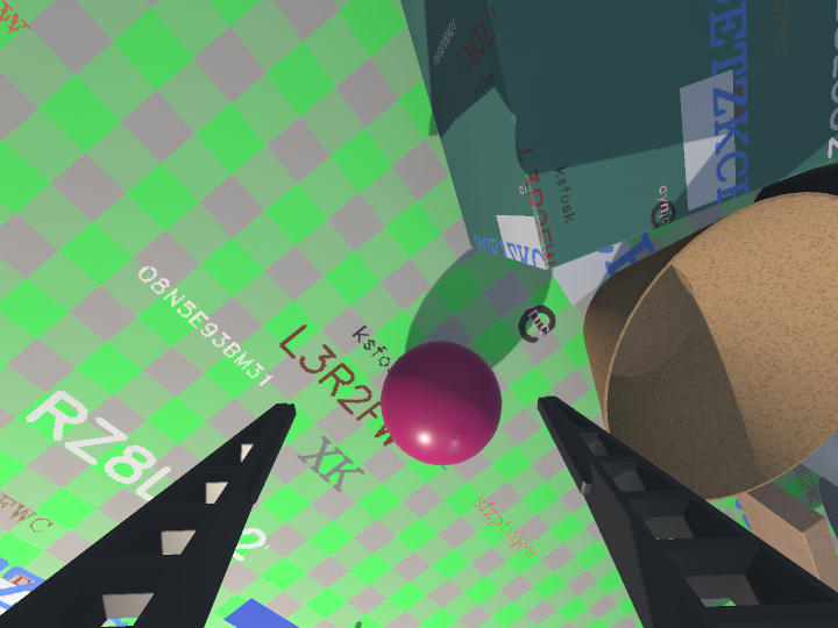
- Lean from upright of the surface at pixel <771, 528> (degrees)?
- Around 0 degrees
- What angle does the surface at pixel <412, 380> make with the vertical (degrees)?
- Around 29 degrees
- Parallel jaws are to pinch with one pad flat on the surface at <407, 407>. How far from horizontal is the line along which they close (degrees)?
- Around 42 degrees
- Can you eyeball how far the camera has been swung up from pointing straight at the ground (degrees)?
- Around 19 degrees
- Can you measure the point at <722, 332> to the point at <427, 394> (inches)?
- Around 7 in
